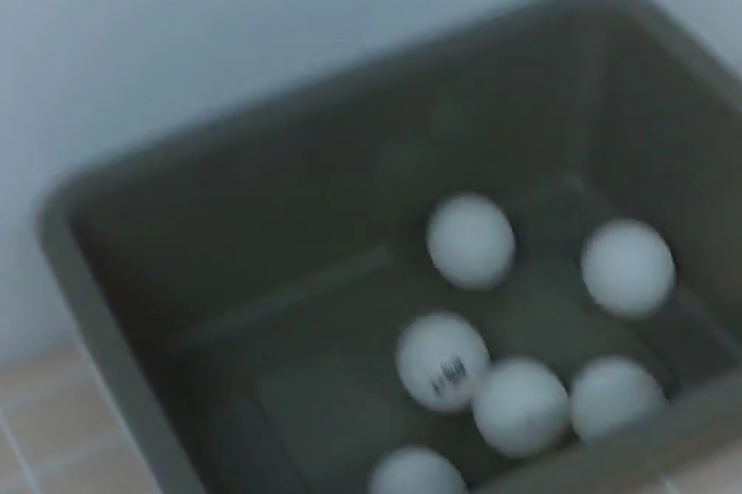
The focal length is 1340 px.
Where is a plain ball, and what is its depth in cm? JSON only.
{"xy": [628, 269], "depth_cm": 61.1}
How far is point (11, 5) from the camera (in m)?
0.51
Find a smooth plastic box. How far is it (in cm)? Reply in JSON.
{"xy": [239, 239], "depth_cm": 61.5}
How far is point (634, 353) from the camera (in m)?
0.62
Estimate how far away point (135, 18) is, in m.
0.54
